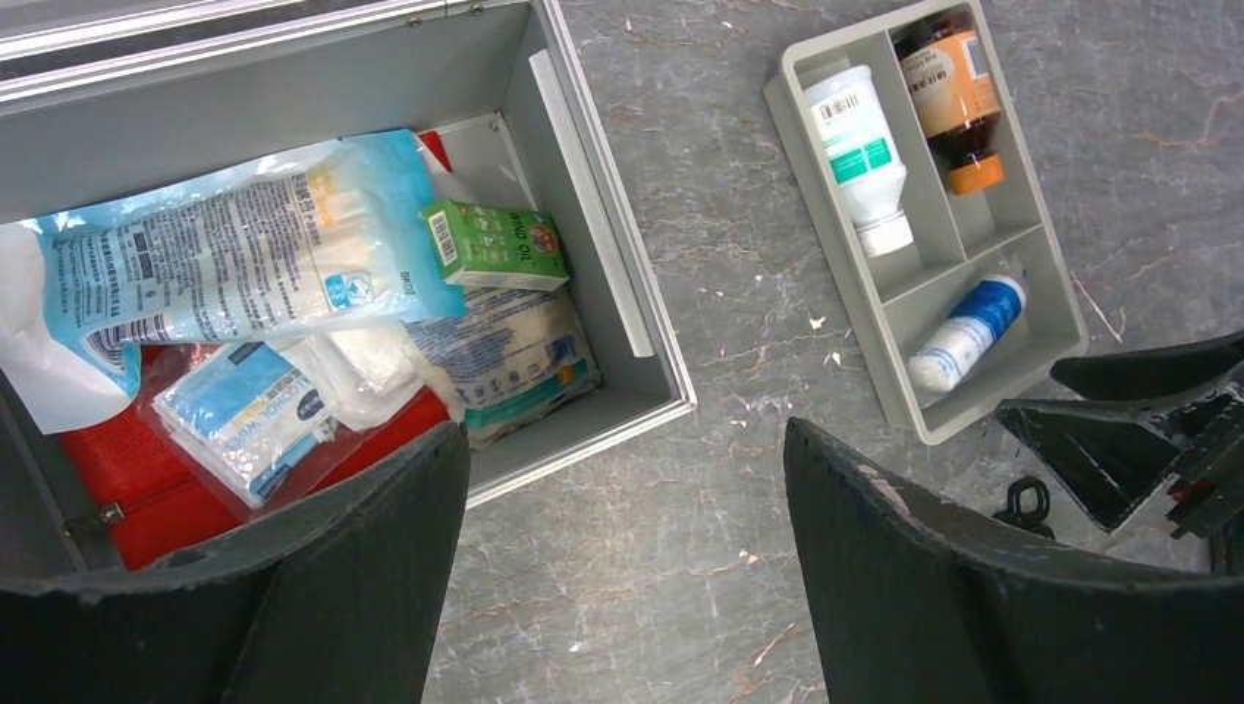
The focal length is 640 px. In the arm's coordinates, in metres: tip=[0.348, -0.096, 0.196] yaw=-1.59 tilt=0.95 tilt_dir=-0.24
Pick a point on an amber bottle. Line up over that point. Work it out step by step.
Amber bottle: at (939, 50)
Going straight down, the gripper lands at: (532, 406)
Offset right in the picture: about 0.229 m
Offset up in the picture: about 0.195 m
Picture right, in the arm's axes = (cos(yaw), sin(yaw)) = (cos(-1.59), sin(-1.59)) = (-0.019, -1.000)
Picture up, in the arm's axes = (-sin(yaw), cos(yaw)) = (1.000, -0.019)
Move = offset right * picture right + offset up * picture up = 0.229 * (-0.019, -1.000) + 0.195 * (1.000, -0.019) = (0.191, -0.233) m
Goal = tip + move = (0.348, -0.096) + (0.191, -0.233) = (0.539, -0.329) m
Length of the move = sqrt(0.191^2 + (-0.233)^2) = 0.301 m
Lined up before moving (within 0.02 m)? 0.301 >= 0.02, so no
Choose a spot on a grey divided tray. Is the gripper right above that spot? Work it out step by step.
Grey divided tray: at (904, 286)
Going straight down, the gripper lands at: (532, 406)
Offset right in the picture: about 0.232 m
Offset up in the picture: about 0.066 m
Picture right, in the arm's axes = (cos(yaw), sin(yaw)) = (cos(-1.59), sin(-1.59)) = (-0.019, -1.000)
Picture up, in the arm's axes = (-sin(yaw), cos(yaw)) = (1.000, -0.019)
Move = offset right * picture right + offset up * picture up = 0.232 * (-0.019, -1.000) + 0.066 * (1.000, -0.019) = (0.062, -0.233) m
Goal = tip + move = (0.348, -0.096) + (0.062, -0.233) = (0.410, -0.329) m
Length of the move = sqrt(0.062^2 + (-0.233)^2) = 0.241 m
Lined up (within 0.02 m)? 0.241 >= 0.02, so no
